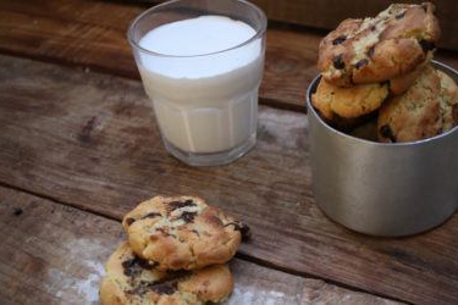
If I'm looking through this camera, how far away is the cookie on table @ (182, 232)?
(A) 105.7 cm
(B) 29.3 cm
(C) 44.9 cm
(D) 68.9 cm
(C)
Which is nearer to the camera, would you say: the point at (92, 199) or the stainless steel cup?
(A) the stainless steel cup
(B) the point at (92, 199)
(A)
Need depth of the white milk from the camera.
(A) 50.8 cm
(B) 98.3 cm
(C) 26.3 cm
(A)
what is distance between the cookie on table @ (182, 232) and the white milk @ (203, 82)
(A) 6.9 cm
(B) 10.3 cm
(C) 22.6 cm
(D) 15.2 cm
(B)
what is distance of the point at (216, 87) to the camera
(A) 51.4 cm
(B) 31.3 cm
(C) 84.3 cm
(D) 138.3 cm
(A)
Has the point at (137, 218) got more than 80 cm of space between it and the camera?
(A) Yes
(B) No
(B)
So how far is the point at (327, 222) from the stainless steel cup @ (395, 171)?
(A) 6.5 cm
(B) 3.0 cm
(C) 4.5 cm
(A)
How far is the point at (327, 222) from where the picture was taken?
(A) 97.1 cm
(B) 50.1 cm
(B)
